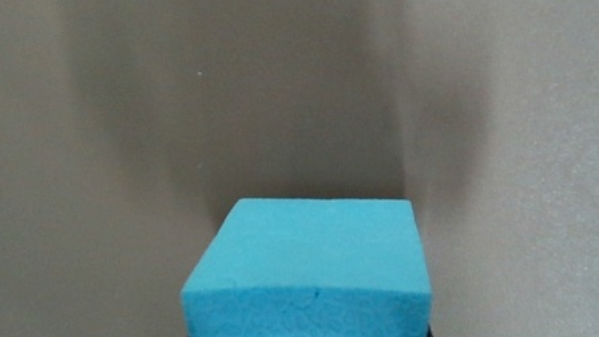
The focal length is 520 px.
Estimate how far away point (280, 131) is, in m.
0.183
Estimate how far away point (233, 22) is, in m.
0.175
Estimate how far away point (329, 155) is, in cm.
18.2
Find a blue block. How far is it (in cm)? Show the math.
Pixel: (308, 294)
Edges: (189, 334), (425, 334)
Apparent span = 425 − 189 = 236 px
Real span ≈ 5.7 cm
Distance from the camera = focal length × real span / apparent span = 520 × 5.7 / 236 = 12.6 cm
